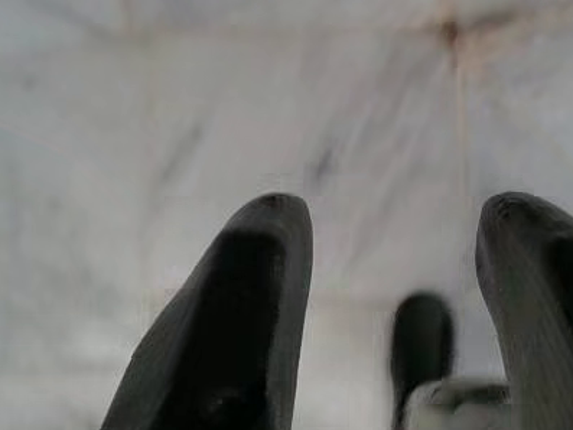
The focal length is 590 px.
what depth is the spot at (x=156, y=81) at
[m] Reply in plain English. That's 0.762 m.
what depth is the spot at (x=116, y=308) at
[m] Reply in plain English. That's 0.735 m.
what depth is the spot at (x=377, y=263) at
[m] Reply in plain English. That's 0.676 m.
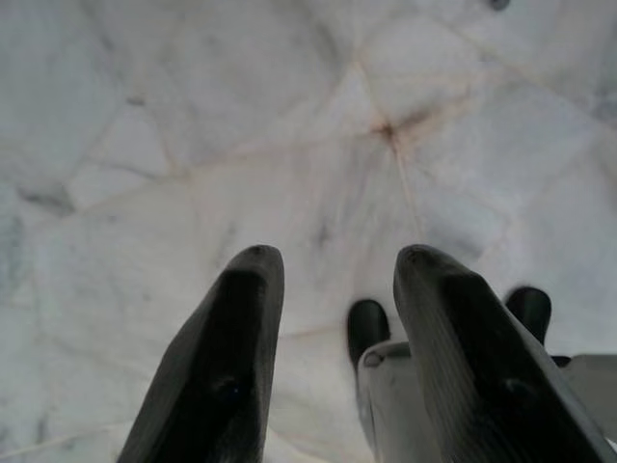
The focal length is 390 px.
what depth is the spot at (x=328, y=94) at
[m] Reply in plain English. That's 0.717 m.
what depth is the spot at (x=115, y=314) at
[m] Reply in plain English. That's 0.717 m.
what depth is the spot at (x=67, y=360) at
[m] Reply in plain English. That's 0.718 m.
